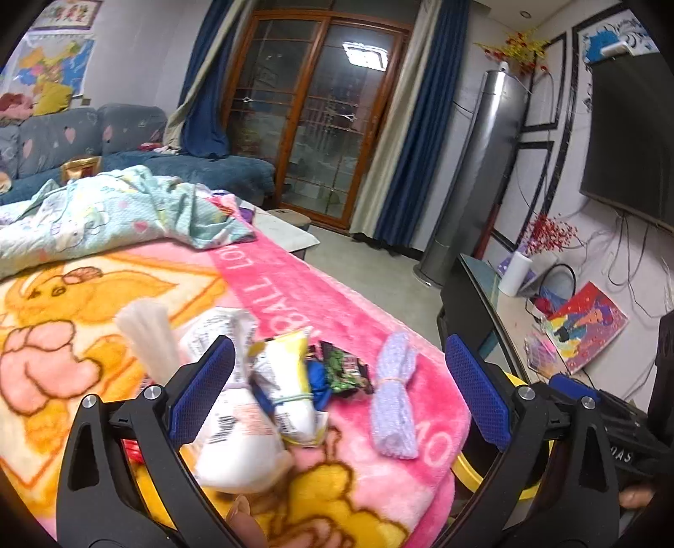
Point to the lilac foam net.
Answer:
[394,396]

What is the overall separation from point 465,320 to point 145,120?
330.0 cm

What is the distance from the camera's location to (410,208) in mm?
2073

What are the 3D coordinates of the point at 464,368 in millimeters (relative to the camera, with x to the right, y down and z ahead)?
(50, 39, 87)

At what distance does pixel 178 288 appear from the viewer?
317mm

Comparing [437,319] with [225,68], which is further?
[225,68]

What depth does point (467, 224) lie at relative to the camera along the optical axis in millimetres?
1734

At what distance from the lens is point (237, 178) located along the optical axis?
1.70 m

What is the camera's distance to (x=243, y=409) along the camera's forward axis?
146 mm

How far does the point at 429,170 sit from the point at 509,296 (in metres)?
1.30

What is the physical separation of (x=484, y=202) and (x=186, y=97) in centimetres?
277.5

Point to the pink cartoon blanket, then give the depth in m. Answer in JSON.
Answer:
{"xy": [294, 291], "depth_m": 0.396}

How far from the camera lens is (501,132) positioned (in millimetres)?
1418

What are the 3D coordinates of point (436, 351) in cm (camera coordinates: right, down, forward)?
(14.3, 11.9, 34.1)

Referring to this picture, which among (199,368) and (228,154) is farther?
(228,154)

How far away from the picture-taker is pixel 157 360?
142 mm

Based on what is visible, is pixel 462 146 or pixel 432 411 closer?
pixel 432 411

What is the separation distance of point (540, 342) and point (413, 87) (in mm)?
1964

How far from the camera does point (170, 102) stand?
2083 mm
